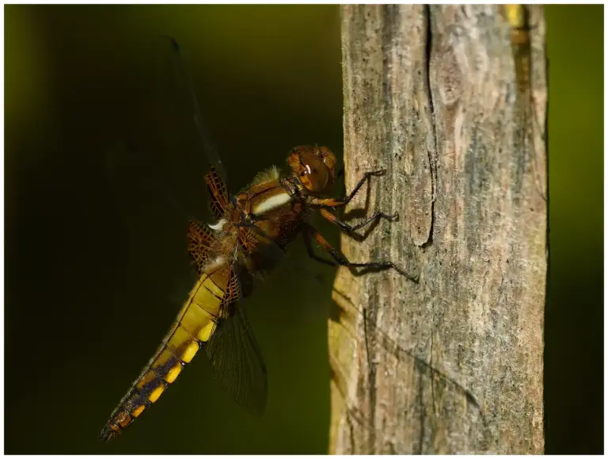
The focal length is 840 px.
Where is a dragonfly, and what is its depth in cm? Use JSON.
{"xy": [239, 262], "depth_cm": 10.5}
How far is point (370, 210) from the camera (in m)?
0.086
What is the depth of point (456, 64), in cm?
7.5
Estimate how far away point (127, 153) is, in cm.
10.5
